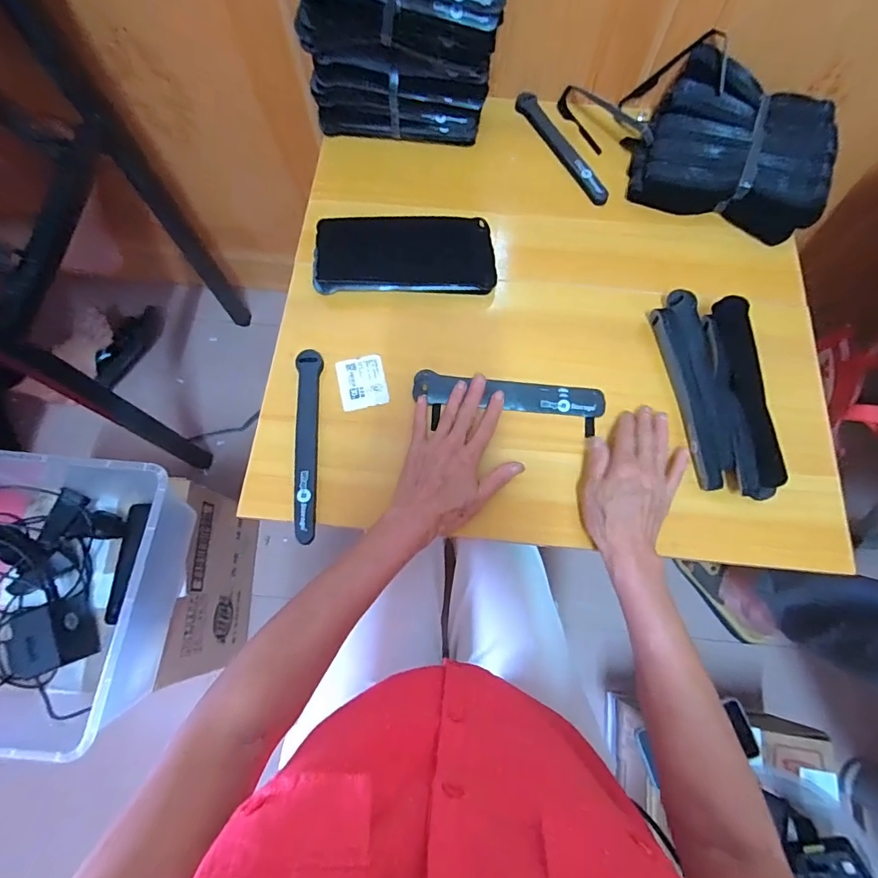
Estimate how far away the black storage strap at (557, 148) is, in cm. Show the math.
Opposite edges: (518, 94), (606, 201)
True size ≈ 17.9 cm
Size in pixels = √((606 − 518)² + (201 − 94)²) = 139 px
Focal length ≈ 460 px
Distance from the camera = focal length × true size / size in pixels = 460 × 17.9 / 139 = 59.2 cm
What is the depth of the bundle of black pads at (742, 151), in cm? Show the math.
Opposite edges: (619, 105), (834, 105)
True size ≈ 26.0 cm
Size in pixels = 834 − 619 = 215 px
Distance from the camera = focal length × true size / size in pixels = 460 × 26.0 / 215 = 55.6 cm
